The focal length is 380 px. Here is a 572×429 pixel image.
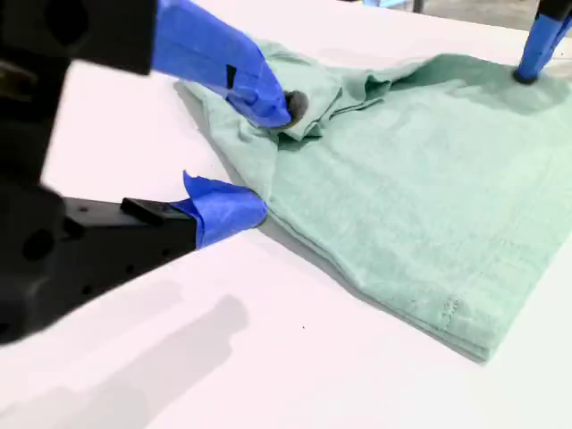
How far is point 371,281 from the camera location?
0.694 feet

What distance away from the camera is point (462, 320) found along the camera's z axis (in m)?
0.19

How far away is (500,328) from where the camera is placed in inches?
7.35

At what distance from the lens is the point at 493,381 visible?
0.17m
